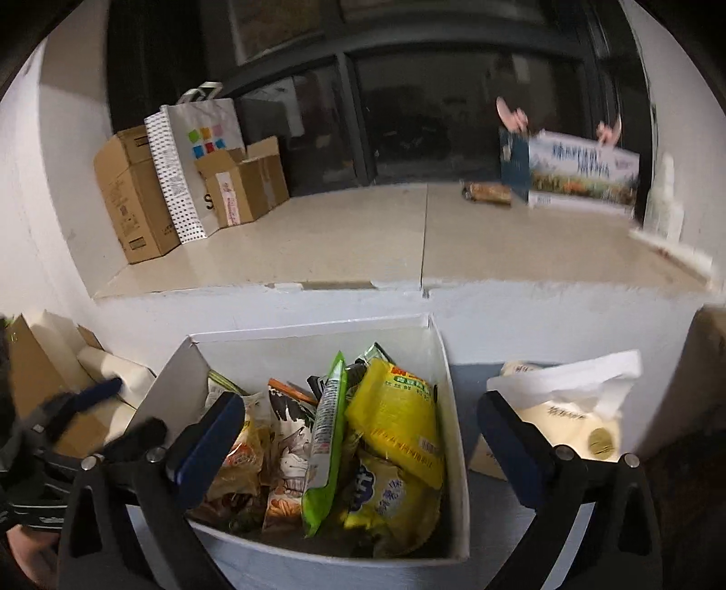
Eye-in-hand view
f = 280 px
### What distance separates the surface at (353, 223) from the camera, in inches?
Roughly 18.8 inches

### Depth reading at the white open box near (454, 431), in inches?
Roughly 6.0 inches

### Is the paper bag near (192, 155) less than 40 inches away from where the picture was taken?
Yes

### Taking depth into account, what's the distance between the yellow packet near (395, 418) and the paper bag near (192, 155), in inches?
Roughly 30.3 inches

